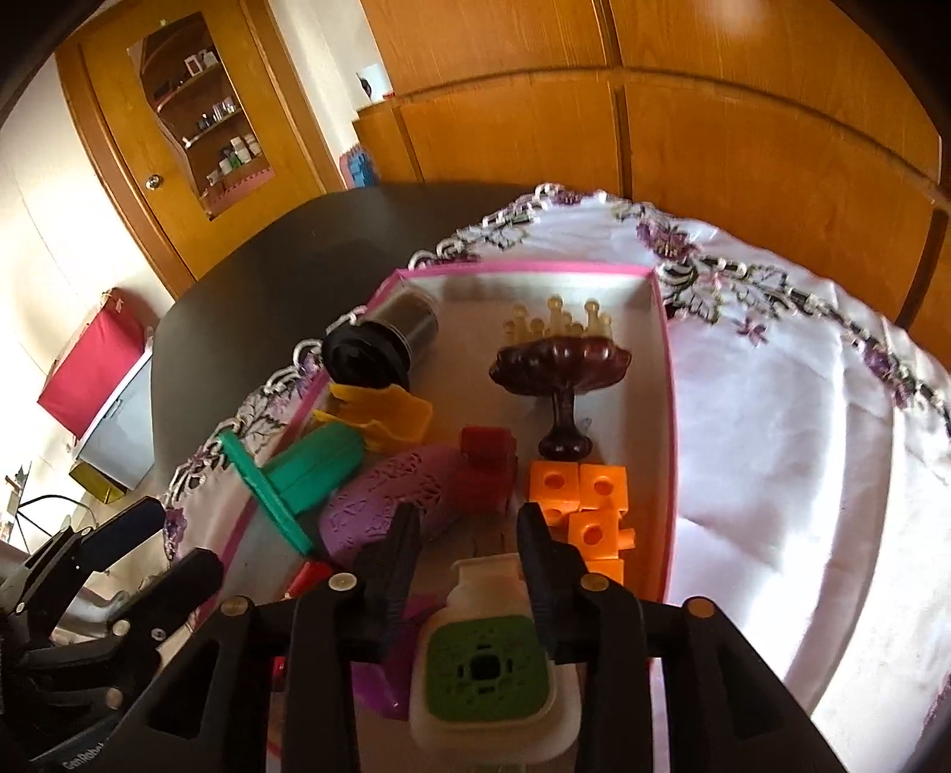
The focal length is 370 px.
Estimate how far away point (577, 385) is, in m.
0.15
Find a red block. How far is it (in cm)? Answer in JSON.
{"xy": [485, 470], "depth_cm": 14.9}
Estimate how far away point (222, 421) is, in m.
0.26
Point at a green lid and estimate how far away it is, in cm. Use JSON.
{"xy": [488, 666], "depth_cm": 8.6}
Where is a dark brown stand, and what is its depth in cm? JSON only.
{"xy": [562, 381], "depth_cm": 14.8}
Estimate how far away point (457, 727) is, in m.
0.07
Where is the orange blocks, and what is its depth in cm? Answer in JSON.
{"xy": [580, 506], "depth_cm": 13.3}
